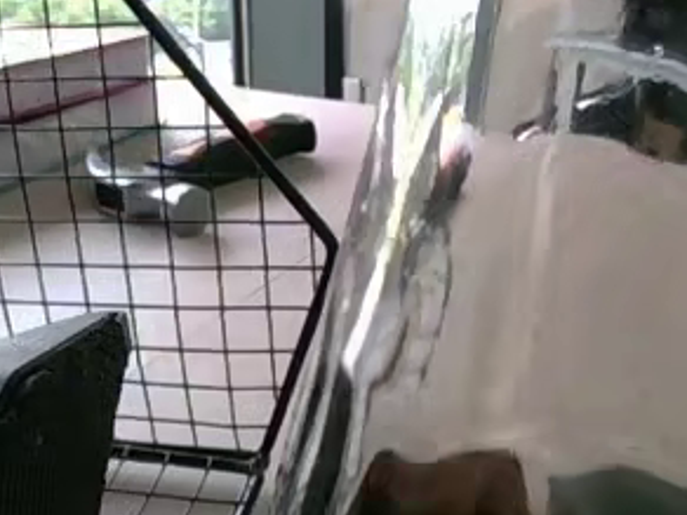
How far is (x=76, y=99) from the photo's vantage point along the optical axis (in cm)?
53.1

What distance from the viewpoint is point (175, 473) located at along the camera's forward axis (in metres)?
0.260

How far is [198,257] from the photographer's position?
397 mm

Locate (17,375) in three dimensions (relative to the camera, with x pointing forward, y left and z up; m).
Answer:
(0.075, 0.026, -0.009)

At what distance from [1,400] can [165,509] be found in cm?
18.6

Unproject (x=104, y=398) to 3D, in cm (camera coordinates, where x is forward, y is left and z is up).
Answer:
(9.1, 2.3, -1.4)

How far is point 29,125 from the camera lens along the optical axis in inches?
19.74

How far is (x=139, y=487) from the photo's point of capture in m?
0.254

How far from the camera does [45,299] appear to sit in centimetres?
35.7

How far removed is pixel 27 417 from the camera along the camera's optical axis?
0.236ft

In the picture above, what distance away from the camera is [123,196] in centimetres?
43.8

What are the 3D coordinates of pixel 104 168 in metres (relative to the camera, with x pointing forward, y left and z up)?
(0.457, 0.116, 0.044)

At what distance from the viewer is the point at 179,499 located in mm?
249
